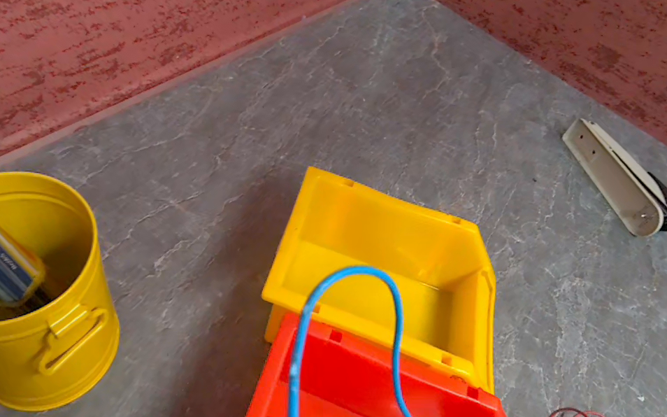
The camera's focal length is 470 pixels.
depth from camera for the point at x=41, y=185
26.5 cm.
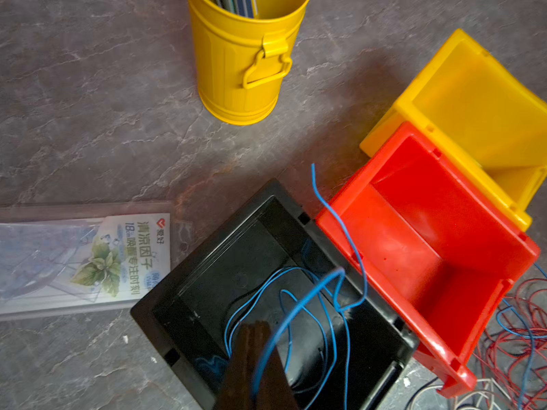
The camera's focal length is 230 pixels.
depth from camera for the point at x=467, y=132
29.1 cm.
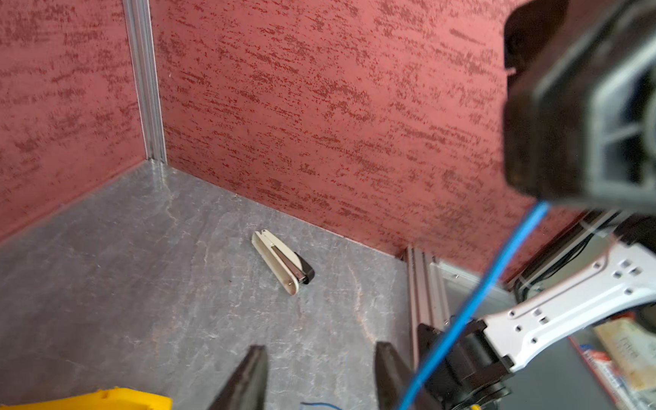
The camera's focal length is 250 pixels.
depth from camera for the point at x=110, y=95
53.2 cm.
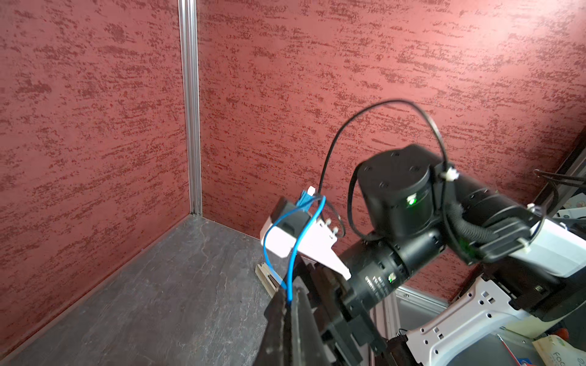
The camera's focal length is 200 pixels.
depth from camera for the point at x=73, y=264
49.4 cm.
